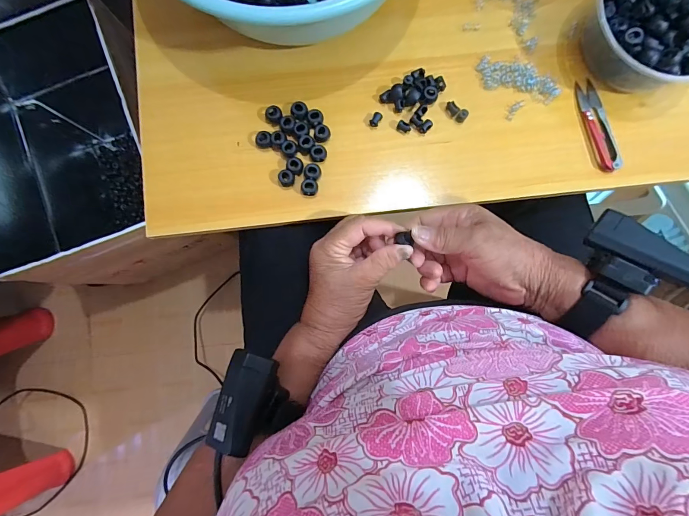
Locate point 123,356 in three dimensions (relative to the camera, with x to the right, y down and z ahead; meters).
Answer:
(-0.536, 0.238, 0.828)

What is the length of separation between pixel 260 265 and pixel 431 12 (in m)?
0.34

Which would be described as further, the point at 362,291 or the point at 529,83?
the point at 529,83

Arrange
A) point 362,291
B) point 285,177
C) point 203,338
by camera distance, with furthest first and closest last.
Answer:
point 203,338, point 285,177, point 362,291

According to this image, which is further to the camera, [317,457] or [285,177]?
[285,177]

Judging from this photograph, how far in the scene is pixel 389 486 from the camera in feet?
0.49

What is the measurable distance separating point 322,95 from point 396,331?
259 mm

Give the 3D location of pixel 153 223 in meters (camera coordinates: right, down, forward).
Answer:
(-0.201, -0.036, 0.359)

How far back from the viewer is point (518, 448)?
158mm

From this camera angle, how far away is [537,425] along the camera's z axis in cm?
16.0

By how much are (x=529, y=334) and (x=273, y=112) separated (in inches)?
12.38

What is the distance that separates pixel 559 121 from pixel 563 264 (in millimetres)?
187

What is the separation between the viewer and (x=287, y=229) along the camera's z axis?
1.229ft

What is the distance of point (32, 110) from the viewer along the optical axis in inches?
27.26

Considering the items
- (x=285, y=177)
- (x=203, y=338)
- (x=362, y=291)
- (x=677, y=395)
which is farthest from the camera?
(x=203, y=338)

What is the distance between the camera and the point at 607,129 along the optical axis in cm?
35.5

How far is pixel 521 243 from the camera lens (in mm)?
275

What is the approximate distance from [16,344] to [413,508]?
3.122 ft

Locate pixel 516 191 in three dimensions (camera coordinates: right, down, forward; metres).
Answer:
(0.184, -0.071, 0.365)

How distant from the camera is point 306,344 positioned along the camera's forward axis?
0.30 metres

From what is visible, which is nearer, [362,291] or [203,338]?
[362,291]

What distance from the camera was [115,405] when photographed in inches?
32.10

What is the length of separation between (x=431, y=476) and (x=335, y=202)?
264 millimetres
